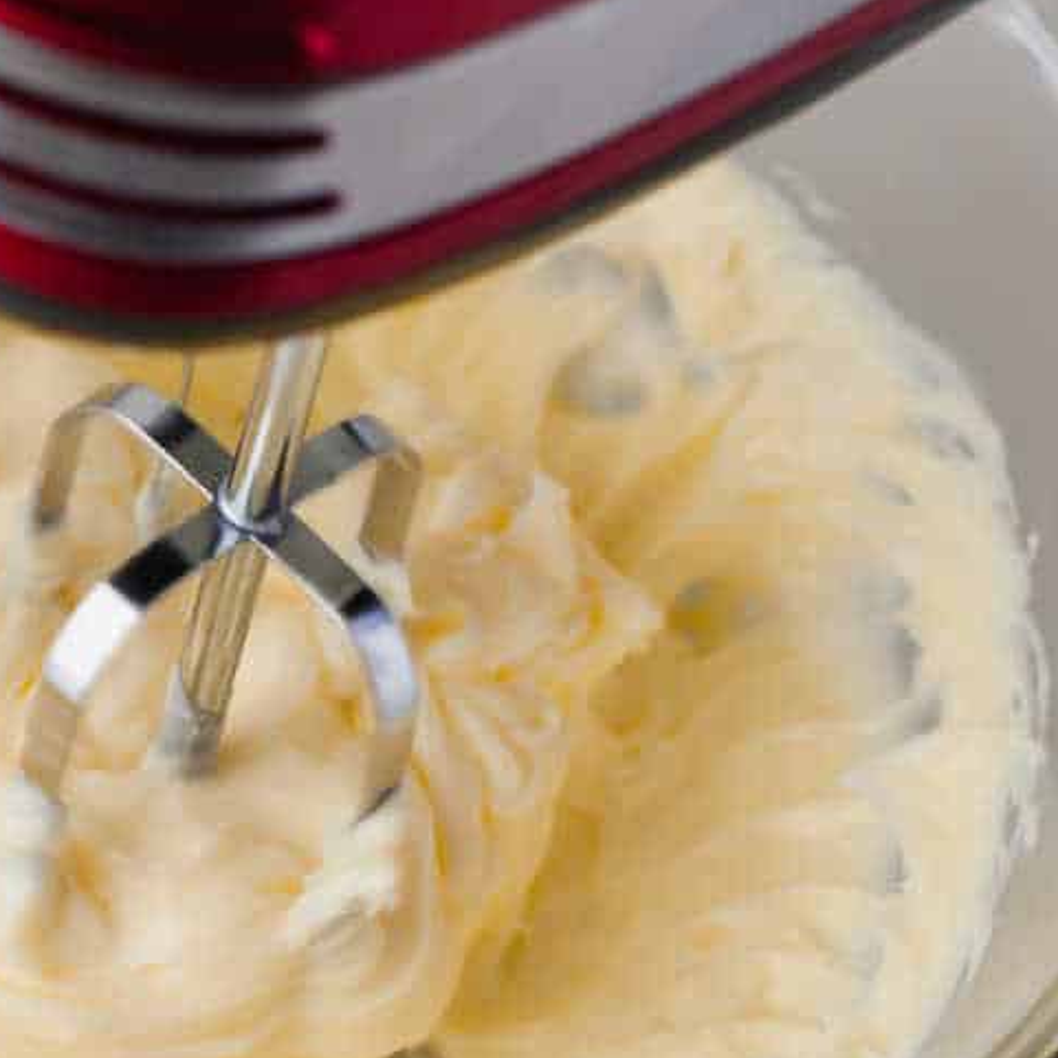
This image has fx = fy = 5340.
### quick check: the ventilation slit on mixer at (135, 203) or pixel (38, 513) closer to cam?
ventilation slit on mixer at (135, 203)

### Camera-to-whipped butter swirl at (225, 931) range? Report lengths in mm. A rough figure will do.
590

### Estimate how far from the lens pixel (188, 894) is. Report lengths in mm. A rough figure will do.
592

